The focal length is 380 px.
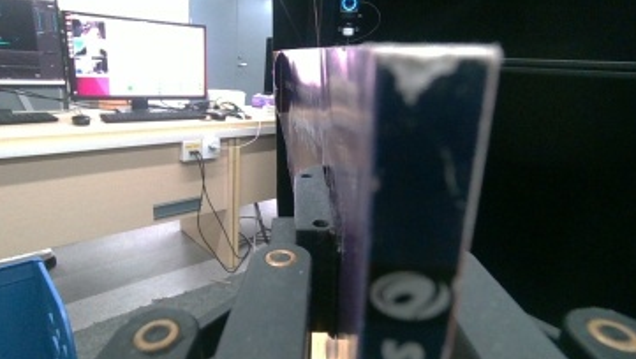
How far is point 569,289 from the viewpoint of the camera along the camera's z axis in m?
1.086

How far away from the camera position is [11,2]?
1385mm

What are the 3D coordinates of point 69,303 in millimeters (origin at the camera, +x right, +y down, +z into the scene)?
(-1040, 520, 1546)

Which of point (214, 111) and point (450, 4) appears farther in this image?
point (214, 111)

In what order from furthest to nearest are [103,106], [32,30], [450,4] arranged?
[103,106], [32,30], [450,4]

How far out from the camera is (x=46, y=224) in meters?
1.296

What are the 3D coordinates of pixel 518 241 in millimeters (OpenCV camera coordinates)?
(599, 187, 1168)

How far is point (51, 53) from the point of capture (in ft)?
4.915

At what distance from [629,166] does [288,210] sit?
117.6 centimetres

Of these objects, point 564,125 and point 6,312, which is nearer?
point 6,312

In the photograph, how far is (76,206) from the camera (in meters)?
1.348

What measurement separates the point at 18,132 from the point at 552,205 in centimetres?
169.2

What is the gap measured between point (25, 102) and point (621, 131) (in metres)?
2.203

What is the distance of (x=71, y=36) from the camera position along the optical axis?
1527mm

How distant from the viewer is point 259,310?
6.1 centimetres

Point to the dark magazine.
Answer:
(406, 194)

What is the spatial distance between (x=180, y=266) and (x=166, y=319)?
2005 millimetres

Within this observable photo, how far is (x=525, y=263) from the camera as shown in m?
1.159
